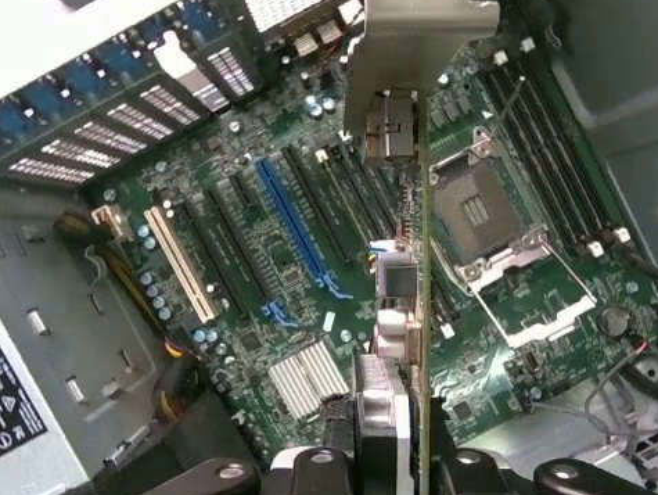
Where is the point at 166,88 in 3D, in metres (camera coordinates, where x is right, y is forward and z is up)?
(-0.087, 0.297, 0.086)

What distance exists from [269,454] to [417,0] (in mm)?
349

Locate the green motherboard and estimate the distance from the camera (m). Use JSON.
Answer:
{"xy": [255, 289], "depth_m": 0.379}

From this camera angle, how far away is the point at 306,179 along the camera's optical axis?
37.6cm

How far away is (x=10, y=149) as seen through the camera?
27.8 cm

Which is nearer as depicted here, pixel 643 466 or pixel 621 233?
pixel 643 466

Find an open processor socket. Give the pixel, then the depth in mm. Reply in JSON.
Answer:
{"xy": [486, 212], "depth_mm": 373}

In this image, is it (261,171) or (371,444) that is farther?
(261,171)

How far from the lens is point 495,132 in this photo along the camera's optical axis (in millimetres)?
372

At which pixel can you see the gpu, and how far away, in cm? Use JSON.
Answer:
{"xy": [417, 330], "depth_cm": 13.3}

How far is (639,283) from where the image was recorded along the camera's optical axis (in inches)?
14.66

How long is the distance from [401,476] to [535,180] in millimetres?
298

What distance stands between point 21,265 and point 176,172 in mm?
129

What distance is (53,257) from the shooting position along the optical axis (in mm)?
312

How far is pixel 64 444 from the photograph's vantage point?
24.4 cm

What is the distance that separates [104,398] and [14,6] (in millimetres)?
302

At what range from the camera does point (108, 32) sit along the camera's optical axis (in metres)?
0.232

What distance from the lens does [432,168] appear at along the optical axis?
380 millimetres

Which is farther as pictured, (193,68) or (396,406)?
(193,68)

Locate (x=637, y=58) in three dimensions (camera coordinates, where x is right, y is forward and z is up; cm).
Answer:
(16.3, 27.9, 9.9)
